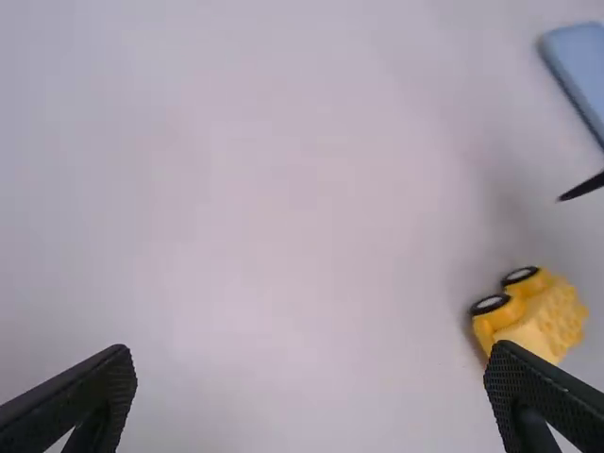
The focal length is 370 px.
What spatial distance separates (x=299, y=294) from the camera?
0.208 meters

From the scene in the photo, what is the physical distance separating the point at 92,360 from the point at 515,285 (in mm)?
276

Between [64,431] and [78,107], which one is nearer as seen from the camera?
[64,431]

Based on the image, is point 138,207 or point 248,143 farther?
point 248,143

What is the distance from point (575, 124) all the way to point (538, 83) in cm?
7.1

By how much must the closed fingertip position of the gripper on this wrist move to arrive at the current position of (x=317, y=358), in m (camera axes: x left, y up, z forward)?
(-0.004, -0.035, 0.105)

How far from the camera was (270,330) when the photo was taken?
0.193 meters

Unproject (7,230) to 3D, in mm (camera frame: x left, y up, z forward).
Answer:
(129, 0, 155)

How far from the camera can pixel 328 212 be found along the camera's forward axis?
0.237 m

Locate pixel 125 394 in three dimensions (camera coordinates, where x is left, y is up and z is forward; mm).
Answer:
(46, -41, 91)

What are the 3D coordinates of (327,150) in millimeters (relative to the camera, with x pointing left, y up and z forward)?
(-12, 55, 254)

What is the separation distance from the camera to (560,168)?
402mm

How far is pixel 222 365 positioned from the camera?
177mm

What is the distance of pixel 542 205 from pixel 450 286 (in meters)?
0.171

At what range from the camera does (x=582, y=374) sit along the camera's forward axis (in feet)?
0.987

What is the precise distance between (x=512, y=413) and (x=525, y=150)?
1.208 feet

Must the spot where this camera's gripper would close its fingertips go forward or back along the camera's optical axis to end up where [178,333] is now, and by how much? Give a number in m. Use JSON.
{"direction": "forward", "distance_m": 0.078}

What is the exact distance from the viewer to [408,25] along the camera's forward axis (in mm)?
360

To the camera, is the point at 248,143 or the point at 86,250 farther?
the point at 248,143

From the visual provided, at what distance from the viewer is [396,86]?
1.036 ft

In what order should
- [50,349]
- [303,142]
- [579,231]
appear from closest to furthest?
[50,349]
[303,142]
[579,231]

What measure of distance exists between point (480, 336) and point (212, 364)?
0.566ft

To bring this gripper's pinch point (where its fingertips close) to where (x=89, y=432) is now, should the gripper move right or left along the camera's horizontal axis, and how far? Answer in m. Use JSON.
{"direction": "left", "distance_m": 0.049}

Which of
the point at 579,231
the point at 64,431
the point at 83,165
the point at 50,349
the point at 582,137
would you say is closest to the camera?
the point at 64,431

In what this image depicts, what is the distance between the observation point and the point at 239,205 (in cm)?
20.9

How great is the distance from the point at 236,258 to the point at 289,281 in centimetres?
3.3

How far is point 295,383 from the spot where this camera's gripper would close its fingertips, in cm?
10.6
